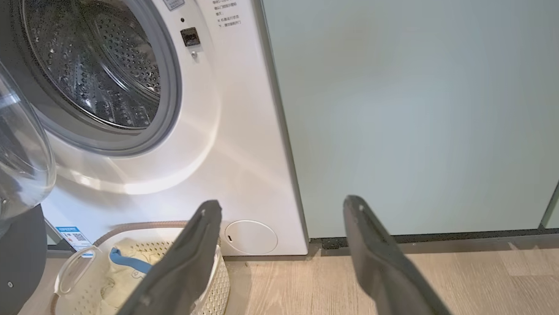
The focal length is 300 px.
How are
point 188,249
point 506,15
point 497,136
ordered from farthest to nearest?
1. point 497,136
2. point 506,15
3. point 188,249

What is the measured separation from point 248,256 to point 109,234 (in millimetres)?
303

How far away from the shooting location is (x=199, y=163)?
1.719 feet

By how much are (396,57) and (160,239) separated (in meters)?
0.572

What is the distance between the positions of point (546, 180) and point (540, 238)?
21.2 cm

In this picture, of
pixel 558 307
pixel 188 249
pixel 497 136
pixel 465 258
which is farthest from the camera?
pixel 465 258

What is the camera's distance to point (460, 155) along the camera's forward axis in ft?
1.480

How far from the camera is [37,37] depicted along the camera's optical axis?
1.690ft

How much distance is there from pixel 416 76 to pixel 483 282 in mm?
427

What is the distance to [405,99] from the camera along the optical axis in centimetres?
41.2

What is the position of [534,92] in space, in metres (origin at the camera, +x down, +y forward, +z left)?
(-0.087, 0.386, -0.340)

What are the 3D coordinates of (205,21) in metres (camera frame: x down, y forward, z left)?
(-0.175, 0.392, 0.096)

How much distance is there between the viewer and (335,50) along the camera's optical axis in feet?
1.267

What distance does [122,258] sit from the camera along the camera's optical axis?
610 mm

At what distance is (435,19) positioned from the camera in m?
0.353

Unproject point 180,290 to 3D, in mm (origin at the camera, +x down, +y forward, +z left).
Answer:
(32, 71, 24)

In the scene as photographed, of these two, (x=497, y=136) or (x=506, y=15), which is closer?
(x=506, y=15)

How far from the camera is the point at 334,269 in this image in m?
0.621

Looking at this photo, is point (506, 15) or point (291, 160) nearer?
point (506, 15)

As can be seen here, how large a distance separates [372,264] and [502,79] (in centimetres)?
42.5

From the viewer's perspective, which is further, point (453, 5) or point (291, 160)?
point (291, 160)

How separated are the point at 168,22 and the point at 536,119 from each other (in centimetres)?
52.6

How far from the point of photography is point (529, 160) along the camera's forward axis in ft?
1.451
